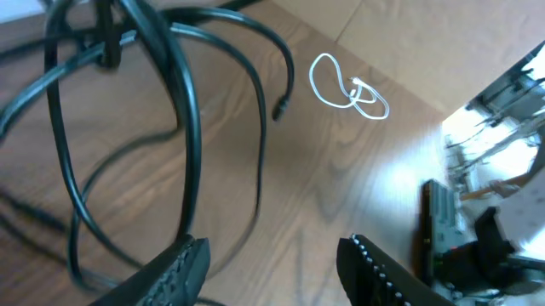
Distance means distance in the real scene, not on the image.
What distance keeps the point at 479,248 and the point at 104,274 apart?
1.404 feet

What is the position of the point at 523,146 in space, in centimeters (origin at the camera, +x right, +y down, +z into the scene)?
(242.6, -6.6, 267.1)

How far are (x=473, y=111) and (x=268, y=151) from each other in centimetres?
366.6

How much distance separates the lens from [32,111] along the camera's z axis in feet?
1.123

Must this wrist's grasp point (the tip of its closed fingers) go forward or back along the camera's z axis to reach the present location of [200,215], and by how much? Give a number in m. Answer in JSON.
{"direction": "forward", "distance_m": 0.253}

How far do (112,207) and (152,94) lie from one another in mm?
196

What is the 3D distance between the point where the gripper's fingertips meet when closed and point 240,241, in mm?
269

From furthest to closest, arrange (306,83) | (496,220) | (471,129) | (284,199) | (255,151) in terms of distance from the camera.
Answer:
(471,129) > (306,83) > (255,151) > (284,199) > (496,220)

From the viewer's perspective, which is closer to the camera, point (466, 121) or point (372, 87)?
point (372, 87)

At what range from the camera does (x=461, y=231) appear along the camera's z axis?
1.592 ft

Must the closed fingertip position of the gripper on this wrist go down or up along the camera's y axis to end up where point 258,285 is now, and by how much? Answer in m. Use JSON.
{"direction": "down", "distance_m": 0.122}

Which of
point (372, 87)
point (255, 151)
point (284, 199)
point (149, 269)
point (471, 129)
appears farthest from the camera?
point (471, 129)

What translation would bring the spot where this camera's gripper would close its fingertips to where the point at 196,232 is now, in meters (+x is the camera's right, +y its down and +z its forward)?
(-0.094, 0.062, 0.238)

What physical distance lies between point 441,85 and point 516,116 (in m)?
3.090

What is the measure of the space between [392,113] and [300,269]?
19.89 inches

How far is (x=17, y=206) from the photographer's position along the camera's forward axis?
0.913 ft

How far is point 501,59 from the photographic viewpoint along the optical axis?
685mm

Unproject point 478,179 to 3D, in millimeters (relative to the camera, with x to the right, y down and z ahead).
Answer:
(1633, 212, 2200)

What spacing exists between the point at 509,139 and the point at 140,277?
3261mm

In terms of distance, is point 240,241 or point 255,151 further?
point 255,151

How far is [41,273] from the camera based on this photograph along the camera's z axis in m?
0.255

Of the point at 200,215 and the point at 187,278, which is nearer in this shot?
the point at 187,278

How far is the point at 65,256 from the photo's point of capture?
270 millimetres

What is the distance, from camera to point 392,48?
30.39 inches

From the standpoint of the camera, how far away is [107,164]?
340 millimetres

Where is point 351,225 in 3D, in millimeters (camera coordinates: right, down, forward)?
(120, 114, 433)

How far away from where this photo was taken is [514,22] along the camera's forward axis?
2.079 ft
